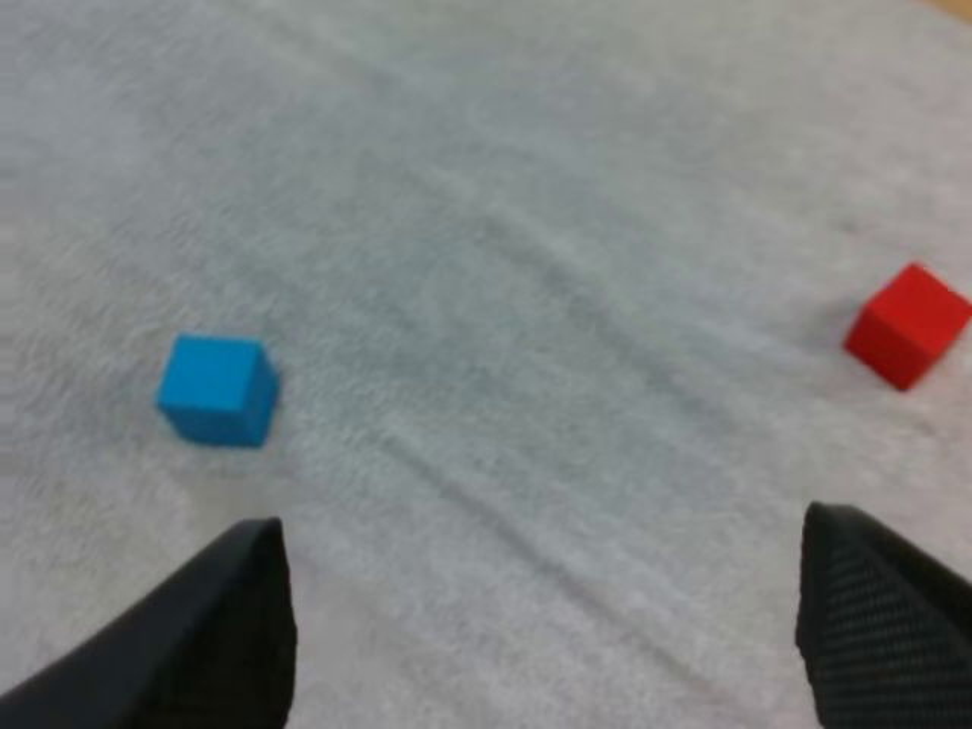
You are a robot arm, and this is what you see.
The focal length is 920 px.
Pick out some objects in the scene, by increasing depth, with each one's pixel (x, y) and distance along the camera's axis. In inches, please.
- blue cube: [213, 391]; 17.0 in
- red cube: [901, 333]; 17.5 in

